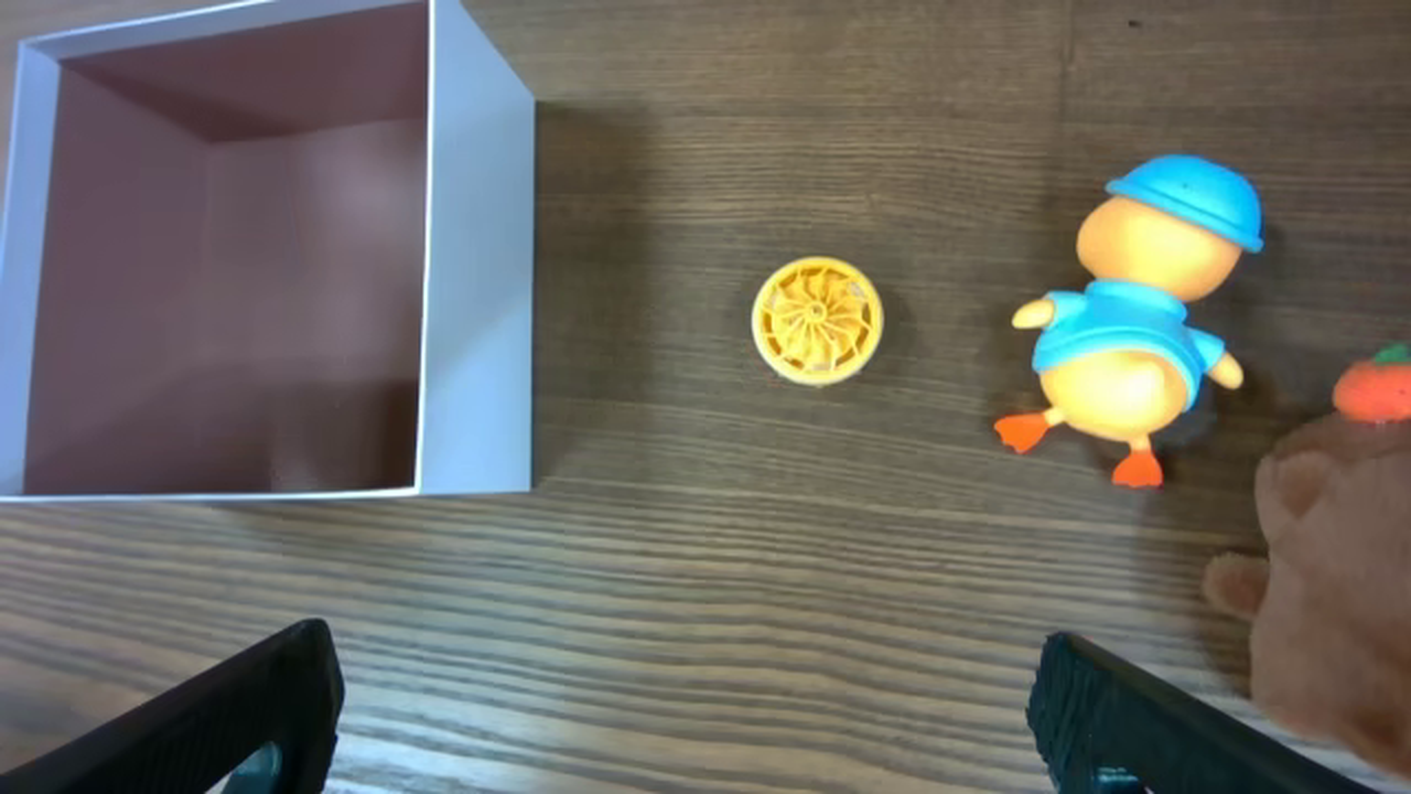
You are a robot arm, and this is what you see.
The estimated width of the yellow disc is 5.0 centimeters.
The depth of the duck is 24.1 centimeters.
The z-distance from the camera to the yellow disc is 28.4 centimeters.
